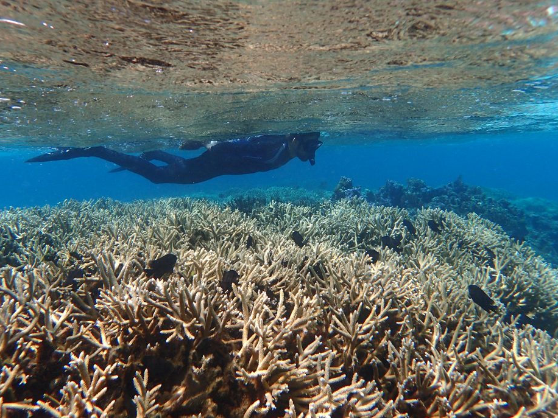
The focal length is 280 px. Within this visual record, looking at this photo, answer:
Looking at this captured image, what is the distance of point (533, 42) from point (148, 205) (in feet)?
41.5

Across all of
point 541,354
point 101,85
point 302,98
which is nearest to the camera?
point 541,354

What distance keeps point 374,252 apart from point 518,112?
1565 cm

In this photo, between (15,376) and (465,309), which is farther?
(465,309)

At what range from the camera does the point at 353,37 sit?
581 cm

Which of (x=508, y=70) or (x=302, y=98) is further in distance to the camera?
(x=302, y=98)

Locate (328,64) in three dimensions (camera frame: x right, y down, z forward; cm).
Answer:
(125, -370, 733)

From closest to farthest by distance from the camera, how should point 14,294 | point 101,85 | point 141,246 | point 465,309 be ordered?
point 14,294 → point 465,309 → point 141,246 → point 101,85

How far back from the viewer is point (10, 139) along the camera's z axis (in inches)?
663

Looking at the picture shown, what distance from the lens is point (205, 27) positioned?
5134 mm

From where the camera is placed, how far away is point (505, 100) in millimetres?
12128

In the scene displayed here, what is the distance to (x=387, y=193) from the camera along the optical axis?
17.9 metres

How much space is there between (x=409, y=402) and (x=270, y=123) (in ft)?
45.6

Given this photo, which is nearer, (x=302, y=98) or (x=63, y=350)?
(x=63, y=350)

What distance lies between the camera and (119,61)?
6.49 meters

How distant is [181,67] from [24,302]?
623cm

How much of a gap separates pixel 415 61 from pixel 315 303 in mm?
6917

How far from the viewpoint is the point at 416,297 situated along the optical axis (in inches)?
153

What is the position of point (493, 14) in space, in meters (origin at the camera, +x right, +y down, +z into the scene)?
(3.79, -3.44, 5.14)

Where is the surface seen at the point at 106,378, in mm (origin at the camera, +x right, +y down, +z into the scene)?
(-1362, 1343, 2212)

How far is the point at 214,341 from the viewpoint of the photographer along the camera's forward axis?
2.66 meters

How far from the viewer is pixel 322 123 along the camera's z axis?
15680 millimetres

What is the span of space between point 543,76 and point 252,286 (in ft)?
37.7
